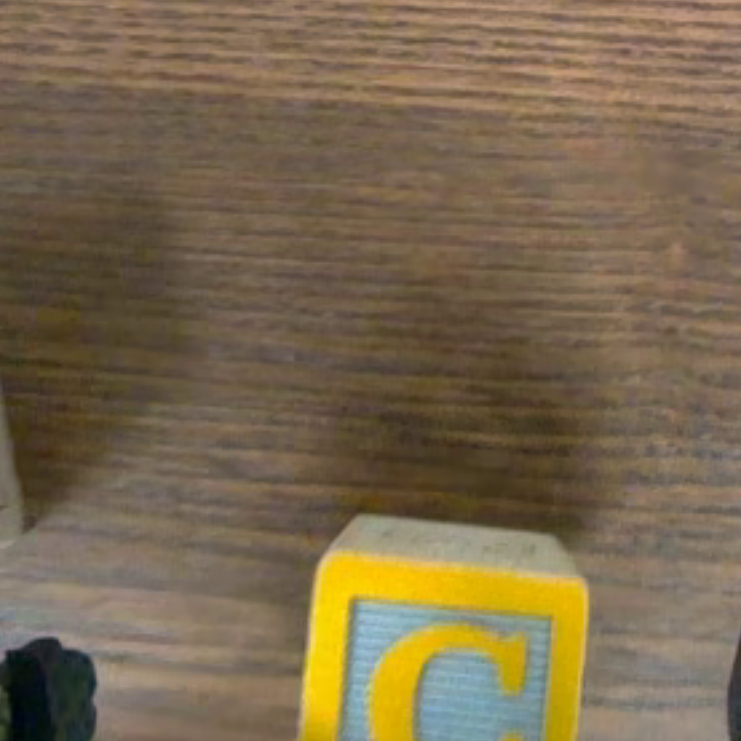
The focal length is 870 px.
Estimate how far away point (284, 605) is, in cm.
13.0
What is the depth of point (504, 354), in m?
0.128
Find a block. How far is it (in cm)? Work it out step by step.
Location: (448, 616)
Edges: (305, 668), (579, 697)
Apparent span = sqrt((579 - 305)^2 + (697 - 668)^2) = 276 px
Physical span ≈ 3.0 cm
Depth = focal length * physical span / apparent span = 870 * 3.0 / 276 = 9.5 cm
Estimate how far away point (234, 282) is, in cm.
13.3
